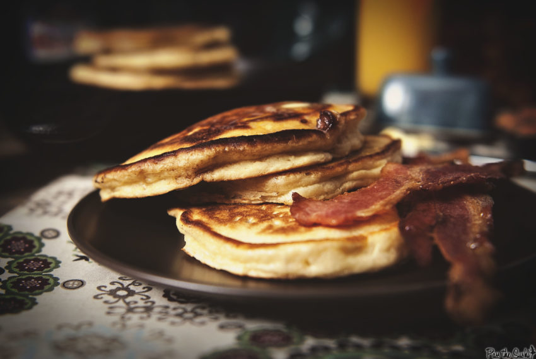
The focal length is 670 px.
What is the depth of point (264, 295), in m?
0.23
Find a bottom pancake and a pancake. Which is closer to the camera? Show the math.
Bottom pancake: at (285, 243), depth ≈ 25.0 cm
Pancake: at (238, 147), depth ≈ 28.4 cm
Depths: 25.0 < 28.4
Closer to the camera: bottom pancake
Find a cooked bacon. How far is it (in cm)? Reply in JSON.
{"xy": [392, 190], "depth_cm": 27.3}
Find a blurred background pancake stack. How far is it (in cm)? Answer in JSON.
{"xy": [156, 58], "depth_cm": 48.6}
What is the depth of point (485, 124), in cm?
53.7
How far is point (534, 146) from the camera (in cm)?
45.1
